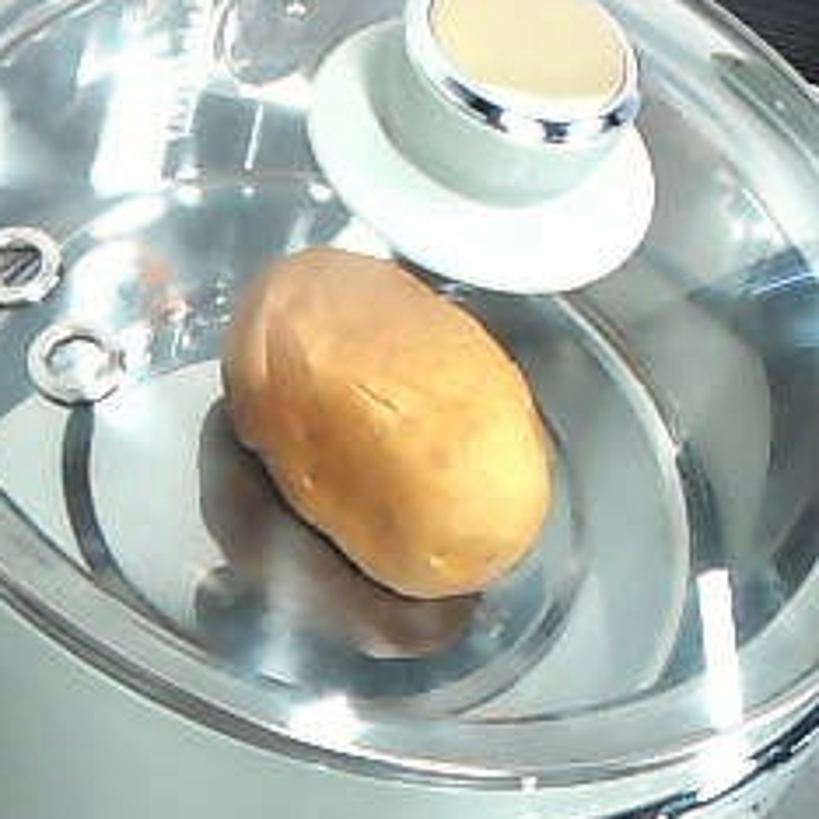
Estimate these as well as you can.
**Question:** The potato near (390, 418) length in cm? No need to be exact.
**Answer:** approx. 9 cm

**Question:** How wide do my fingers need to spread to hold the potato near (390, 418) in cm? No need to be exact.
**Answer:** approx. 6 cm

